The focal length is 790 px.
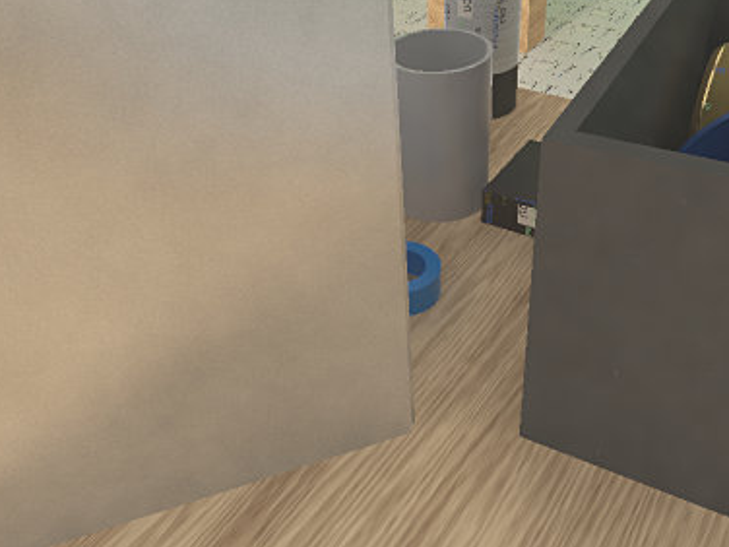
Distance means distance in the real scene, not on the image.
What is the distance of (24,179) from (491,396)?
256mm

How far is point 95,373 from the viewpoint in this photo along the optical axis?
31.4 centimetres

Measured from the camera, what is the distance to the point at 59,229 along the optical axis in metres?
0.272

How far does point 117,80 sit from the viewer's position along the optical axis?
0.248m

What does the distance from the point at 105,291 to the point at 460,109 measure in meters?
0.271

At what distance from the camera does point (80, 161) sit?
0.852ft

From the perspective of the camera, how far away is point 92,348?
1.004ft

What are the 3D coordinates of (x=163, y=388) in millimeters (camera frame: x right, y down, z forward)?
(-84, 48, 330)

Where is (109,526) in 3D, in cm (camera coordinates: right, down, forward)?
(-11.9, 11.8, 37.0)

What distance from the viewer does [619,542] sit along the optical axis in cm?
34.4

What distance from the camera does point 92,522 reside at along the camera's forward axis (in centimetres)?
36.5

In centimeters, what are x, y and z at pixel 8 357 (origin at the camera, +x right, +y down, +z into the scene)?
(-13.3, 3.2, 29.7)

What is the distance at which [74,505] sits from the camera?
354mm

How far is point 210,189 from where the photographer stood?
0.921ft
